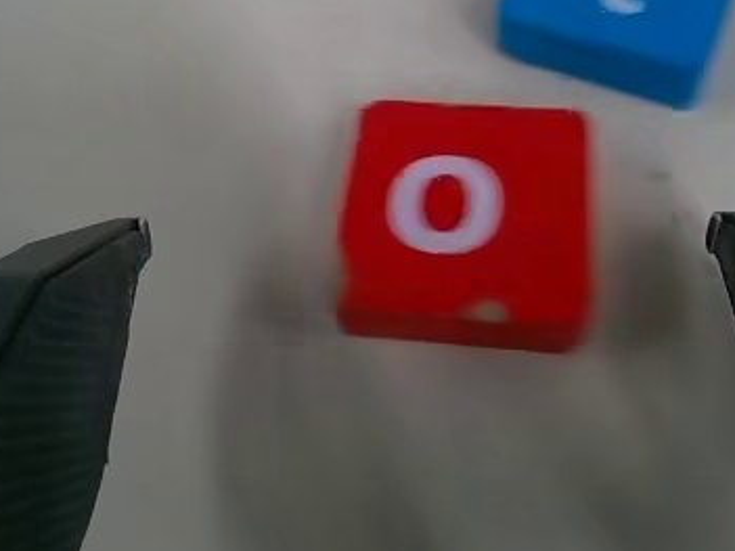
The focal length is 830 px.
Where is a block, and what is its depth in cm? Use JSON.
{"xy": [465, 221], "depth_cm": 10.6}
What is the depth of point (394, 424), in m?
0.11
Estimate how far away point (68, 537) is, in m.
0.08
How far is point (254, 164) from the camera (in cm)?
12.7
